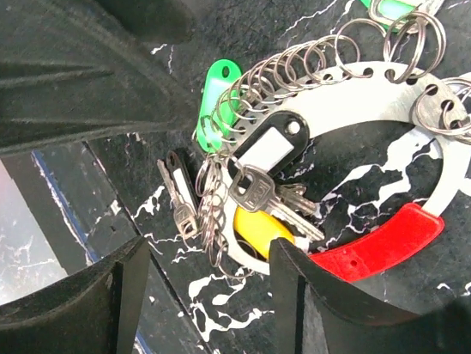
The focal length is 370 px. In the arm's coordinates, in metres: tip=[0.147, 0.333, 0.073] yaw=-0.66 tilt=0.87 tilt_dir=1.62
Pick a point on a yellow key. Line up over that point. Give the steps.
Yellow key: at (256, 226)
Where the gripper would land: (271, 215)
Error right in the picture: about -0.008 m
Error up in the picture: about -0.008 m
Picture right, in the arm's axes = (cos(yaw), sin(yaw)) = (cos(-0.66), sin(-0.66)) = (0.790, -0.613)
Picture up, in the arm's axes = (-sin(yaw), cos(yaw)) = (0.613, 0.790)
Move = error right * picture right + error up * picture up = -0.008 * (0.790, -0.613) + (-0.008) * (0.613, 0.790) = (-0.011, -0.001) m
New position = tip + move = (0.147, 0.333) + (-0.011, -0.001) = (0.136, 0.332) m
Distance to move = sqrt((-0.011)^2 + (-0.001)^2) = 0.011 m
Already lined up (within 0.02 m)? 0.011 < 0.02, so yes
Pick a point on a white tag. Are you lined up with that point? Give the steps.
White tag: at (272, 147)
Where the gripper would land: (271, 215)
Error right in the picture: about 0.003 m
Error up in the picture: about 0.035 m
Picture right, in the arm's axes = (cos(yaw), sin(yaw)) = (cos(-0.66), sin(-0.66)) = (0.790, -0.613)
Picture up, in the arm's axes = (-sin(yaw), cos(yaw)) = (0.613, 0.790)
Move = error right * picture right + error up * picture up = 0.003 * (0.790, -0.613) + 0.035 * (0.613, 0.790) = (0.024, 0.026) m
New position = tip + move = (0.147, 0.333) + (0.024, 0.026) = (0.171, 0.359) m
Distance to move = sqrt(0.024^2 + 0.026^2) = 0.035 m
Lined up (within 0.02 m)? 0.035 >= 0.02, so no
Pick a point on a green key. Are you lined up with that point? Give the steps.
Green key: at (224, 72)
Where the gripper would land: (271, 215)
Error right in the picture: about -0.032 m
Error up in the picture: about 0.071 m
Picture right, in the arm's axes = (cos(yaw), sin(yaw)) = (cos(-0.66), sin(-0.66)) = (0.790, -0.613)
Picture up, in the arm's axes = (-sin(yaw), cos(yaw)) = (0.613, 0.790)
Move = error right * picture right + error up * picture up = -0.032 * (0.790, -0.613) + 0.071 * (0.613, 0.790) = (0.018, 0.076) m
New position = tip + move = (0.147, 0.333) + (0.018, 0.076) = (0.165, 0.409) m
Distance to move = sqrt(0.018^2 + 0.076^2) = 0.078 m
Lined up (within 0.02 m)? 0.078 >= 0.02, so no
